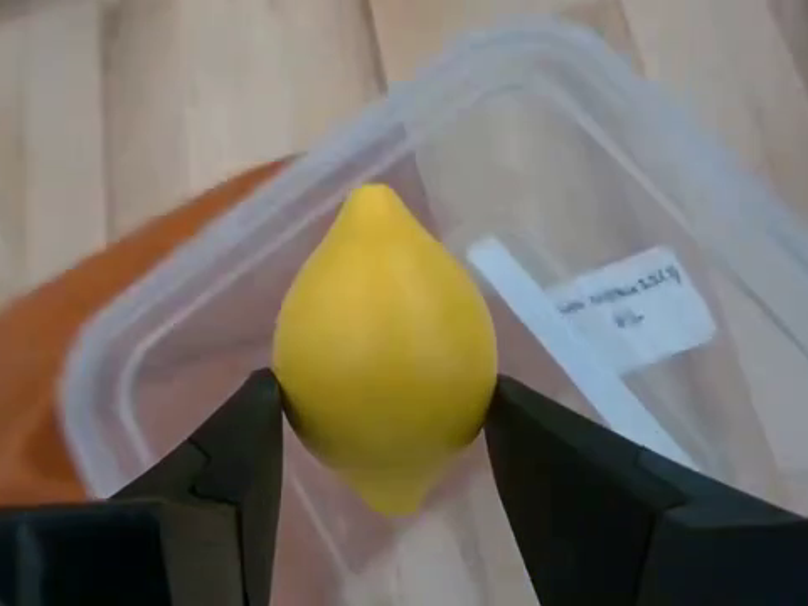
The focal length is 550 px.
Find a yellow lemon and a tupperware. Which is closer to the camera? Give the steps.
Yellow lemon: pixel (386, 350), depth ≈ 9.1 cm
Tupperware: pixel (537, 68), depth ≈ 21.0 cm
Depths: 9.1 < 21.0
Answer: yellow lemon
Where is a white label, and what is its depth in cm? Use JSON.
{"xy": [625, 302], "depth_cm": 18.4}
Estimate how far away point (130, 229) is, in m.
0.246
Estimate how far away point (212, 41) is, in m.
0.256
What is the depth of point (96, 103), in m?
0.268
